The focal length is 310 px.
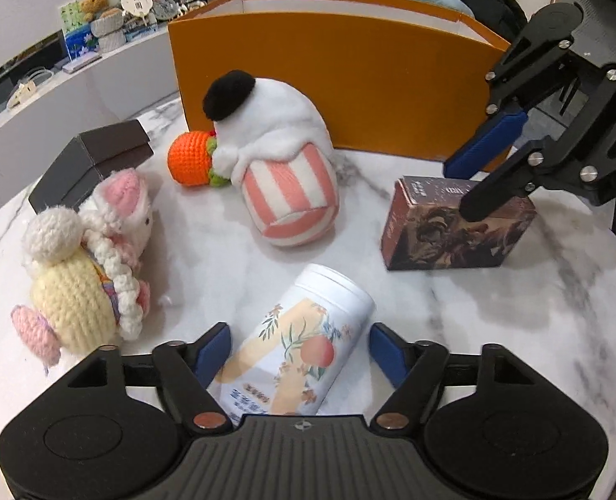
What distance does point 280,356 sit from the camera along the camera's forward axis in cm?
13.0

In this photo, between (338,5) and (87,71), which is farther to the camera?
(87,71)

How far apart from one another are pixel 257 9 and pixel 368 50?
0.240m

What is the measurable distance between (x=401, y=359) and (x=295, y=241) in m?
0.086

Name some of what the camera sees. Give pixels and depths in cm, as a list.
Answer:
- orange box wall [343,81]: 20.1 cm
- dark flat box [93,160]: 13.7 cm
- marble table [490,310]: 16.8 cm
- crocheted bunny doll [84,268]: 11.4 cm
- white floral cream tube [302,335]: 13.3 cm
- crocheted orange ball [189,160]: 20.1 cm

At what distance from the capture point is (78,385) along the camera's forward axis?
0.208 feet

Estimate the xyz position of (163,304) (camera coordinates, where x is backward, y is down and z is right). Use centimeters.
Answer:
(-16.6, 3.1, -8.4)

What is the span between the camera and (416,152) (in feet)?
0.804

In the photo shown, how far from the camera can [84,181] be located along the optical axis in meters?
0.141

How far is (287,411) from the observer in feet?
0.396

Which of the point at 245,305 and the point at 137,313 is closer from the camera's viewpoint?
the point at 137,313

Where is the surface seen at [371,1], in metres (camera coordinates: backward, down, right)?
(-0.290, -0.308, 0.080)

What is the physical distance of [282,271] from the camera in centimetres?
18.2

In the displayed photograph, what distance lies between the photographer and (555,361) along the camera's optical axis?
14.5 centimetres

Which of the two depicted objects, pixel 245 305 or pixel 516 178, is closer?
pixel 516 178

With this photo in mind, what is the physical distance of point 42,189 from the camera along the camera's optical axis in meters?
0.142

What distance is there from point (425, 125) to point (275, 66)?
12.3 centimetres

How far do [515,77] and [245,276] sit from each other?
19.0 cm
